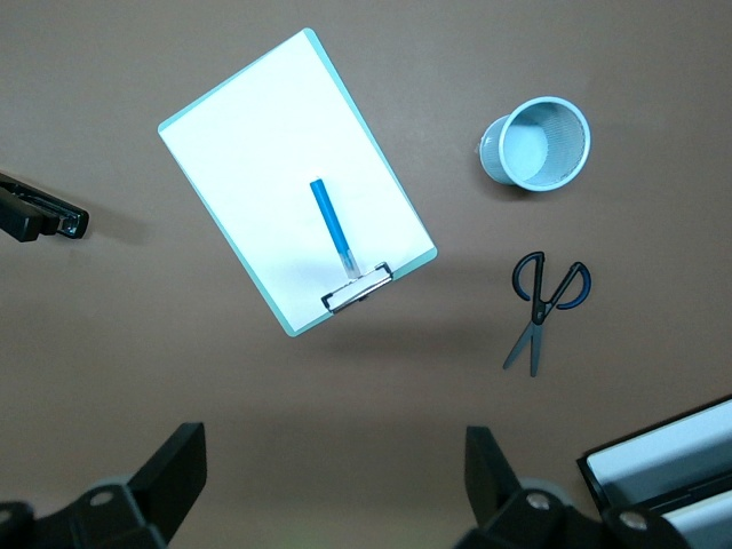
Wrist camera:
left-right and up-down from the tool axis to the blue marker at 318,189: Left by 46mm; up by 120mm.
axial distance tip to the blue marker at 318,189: 382mm.
